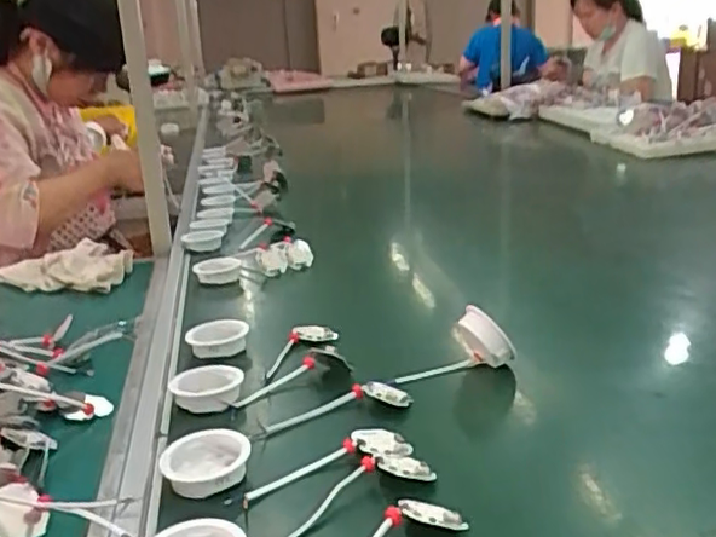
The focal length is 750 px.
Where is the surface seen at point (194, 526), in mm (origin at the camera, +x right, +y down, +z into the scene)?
(-116, 183, 532)

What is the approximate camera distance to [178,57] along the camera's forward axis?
2773mm

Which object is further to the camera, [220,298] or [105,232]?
[105,232]

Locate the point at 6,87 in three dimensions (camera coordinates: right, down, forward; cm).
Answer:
(-59.3, -30.5, 126.7)

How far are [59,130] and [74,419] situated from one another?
31.55 inches

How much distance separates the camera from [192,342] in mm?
875

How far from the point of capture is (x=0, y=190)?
1207 millimetres

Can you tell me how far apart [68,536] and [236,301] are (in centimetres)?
57.0

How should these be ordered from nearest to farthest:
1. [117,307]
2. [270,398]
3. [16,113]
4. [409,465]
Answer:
1. [409,465]
2. [270,398]
3. [117,307]
4. [16,113]

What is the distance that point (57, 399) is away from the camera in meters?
0.748

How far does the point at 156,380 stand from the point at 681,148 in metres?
2.153

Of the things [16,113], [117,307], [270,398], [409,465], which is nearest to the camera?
[409,465]

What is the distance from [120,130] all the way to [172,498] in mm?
1827

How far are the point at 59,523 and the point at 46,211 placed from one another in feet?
2.756

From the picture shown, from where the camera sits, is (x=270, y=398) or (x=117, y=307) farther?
(x=117, y=307)

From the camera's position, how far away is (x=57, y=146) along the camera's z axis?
1.338 meters

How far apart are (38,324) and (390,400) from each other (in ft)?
2.070

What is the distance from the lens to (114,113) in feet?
7.204

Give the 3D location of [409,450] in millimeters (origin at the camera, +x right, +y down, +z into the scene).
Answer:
(44, 156, 644)

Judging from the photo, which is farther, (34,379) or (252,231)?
(252,231)

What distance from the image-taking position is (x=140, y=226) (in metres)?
1.667

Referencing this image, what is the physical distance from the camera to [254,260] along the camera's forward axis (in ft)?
3.857

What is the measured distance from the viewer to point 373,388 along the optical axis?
2.460 feet
